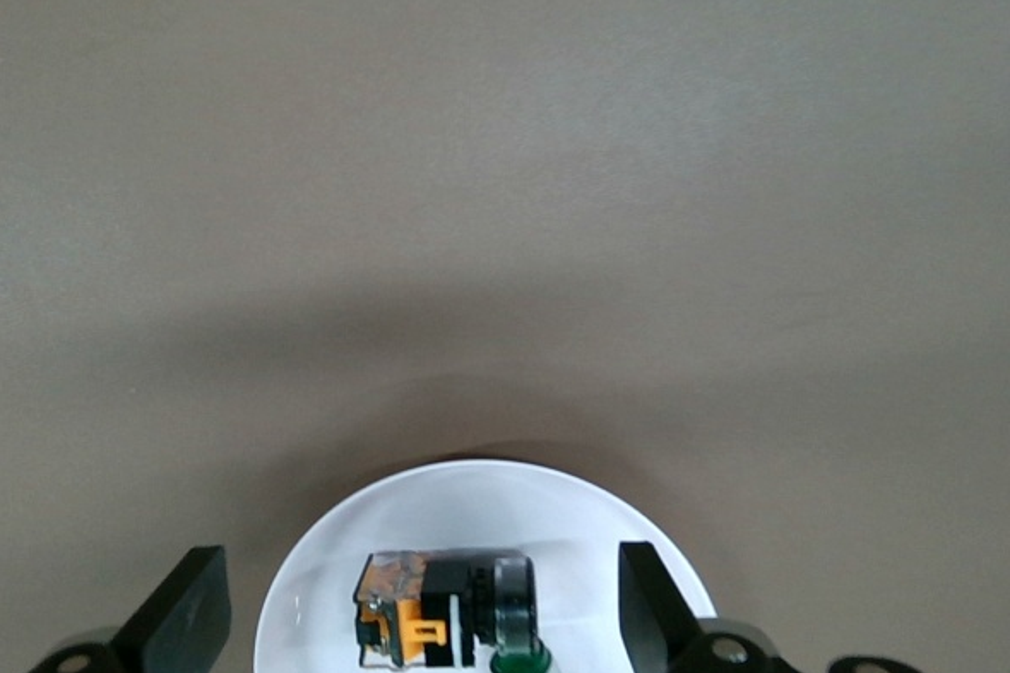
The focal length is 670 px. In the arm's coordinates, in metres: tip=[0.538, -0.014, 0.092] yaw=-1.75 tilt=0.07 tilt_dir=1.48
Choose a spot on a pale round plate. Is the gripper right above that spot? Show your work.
Pale round plate: pixel (464, 504)
Where the gripper would land: (454, 434)
Error right in the image ≈ 0.004 m
Error up in the image ≈ -0.027 m
Image right, in the arm's axes = (cos(yaw), sin(yaw)) = (cos(-1.75), sin(-1.75)) = (-0.178, -0.984)
Image up, in the arm's axes = (-sin(yaw), cos(yaw)) = (0.984, -0.178)
Move = error right · image right + error up · image up = 0.004 · (-0.178, -0.984) + (-0.027) · (0.984, -0.178) = (-0.027, 0.001) m
Target = tip + move = (0.538, -0.014) + (-0.027, 0.001) = (0.511, -0.013) m
Distance to move = √((-0.027)² + 0.001²) = 0.027 m
Lined up (within 0.02 m)? 0.027 ≥ 0.02, so no
